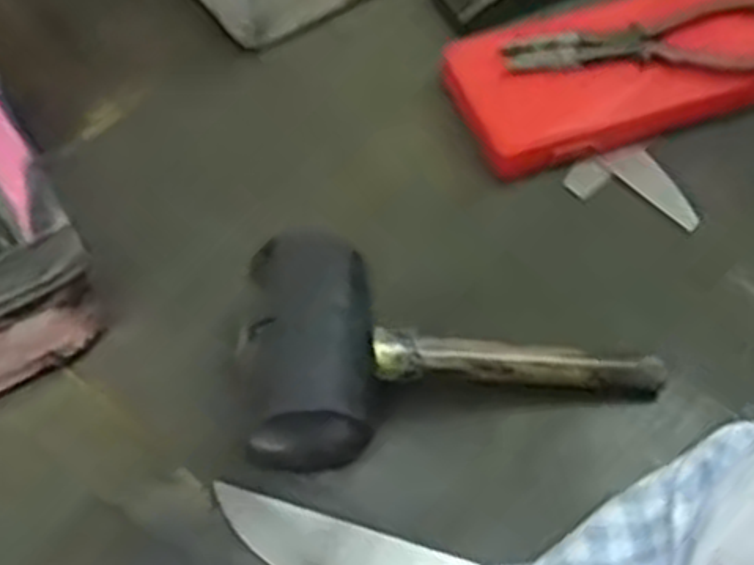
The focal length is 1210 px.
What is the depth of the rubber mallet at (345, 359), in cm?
67.4
